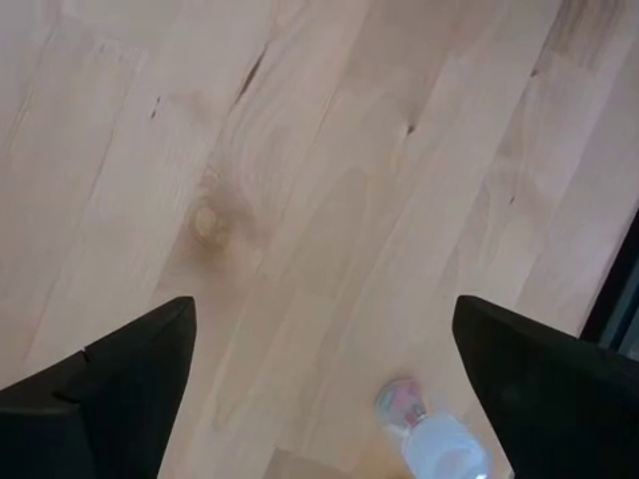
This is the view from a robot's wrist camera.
> vertical gripper-frame offset to the white bottle @ [445, 454] (centimetres)? Reply in plain English.
Should be 9.2 cm down.
> Say whether the white bottle @ [445, 454] is left of the gripper. (yes/no)
No
> What's the camera depth reading for the white bottle @ [445, 454] (centimetres)? Reply in plain English.
18.4 cm, roughly.
